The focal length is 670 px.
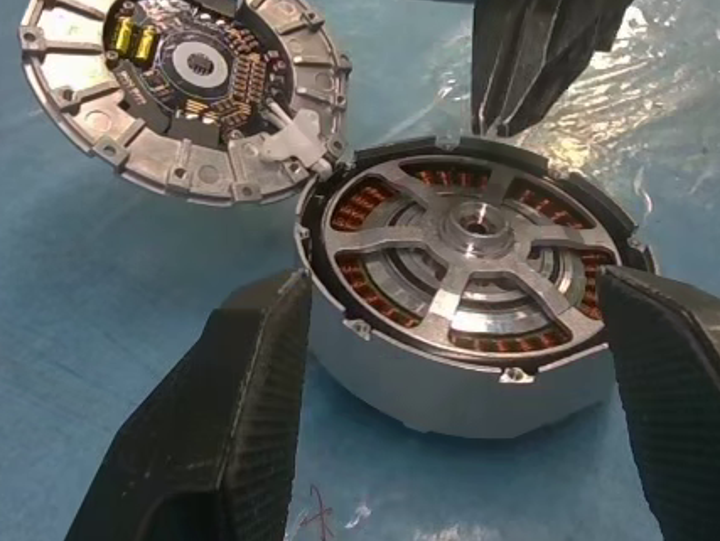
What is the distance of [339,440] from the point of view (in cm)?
16.9

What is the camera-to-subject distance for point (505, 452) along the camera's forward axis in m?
0.170

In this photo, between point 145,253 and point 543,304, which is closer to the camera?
point 543,304

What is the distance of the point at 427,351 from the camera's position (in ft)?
0.493

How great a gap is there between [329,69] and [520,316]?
103mm

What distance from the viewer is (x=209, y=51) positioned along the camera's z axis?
0.634 ft

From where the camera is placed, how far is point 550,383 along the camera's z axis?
0.486 feet

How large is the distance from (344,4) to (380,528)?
340 mm

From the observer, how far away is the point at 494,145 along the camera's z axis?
21.1 centimetres

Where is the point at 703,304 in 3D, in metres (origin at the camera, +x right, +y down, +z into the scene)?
(0.043, 0.004, 0.080)

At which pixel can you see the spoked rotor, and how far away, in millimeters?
(467, 262), 171 millimeters

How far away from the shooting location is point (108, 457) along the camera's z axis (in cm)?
6.8

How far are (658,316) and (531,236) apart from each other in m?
0.102

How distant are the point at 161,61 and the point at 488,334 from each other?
11.8 centimetres

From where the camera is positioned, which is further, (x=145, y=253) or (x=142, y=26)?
(x=145, y=253)

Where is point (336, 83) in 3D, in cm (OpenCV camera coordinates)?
(-0.7, -6.0, 20.9)

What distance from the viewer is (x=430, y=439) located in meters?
0.171
